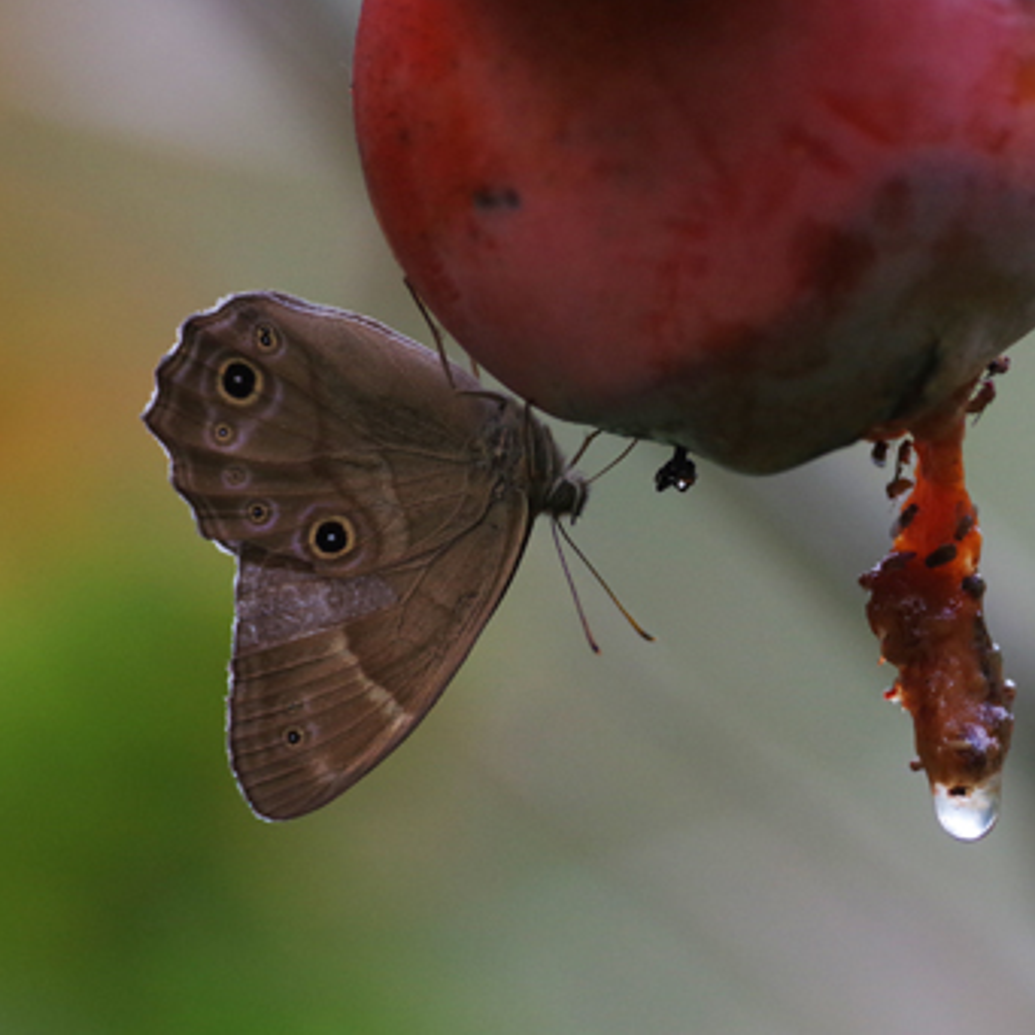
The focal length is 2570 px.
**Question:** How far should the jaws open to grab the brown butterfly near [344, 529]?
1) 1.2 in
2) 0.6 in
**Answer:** 1

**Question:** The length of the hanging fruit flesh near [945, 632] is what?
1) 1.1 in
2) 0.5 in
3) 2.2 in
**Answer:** 1

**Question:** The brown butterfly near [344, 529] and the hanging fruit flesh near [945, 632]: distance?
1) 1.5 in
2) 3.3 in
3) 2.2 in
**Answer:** 3

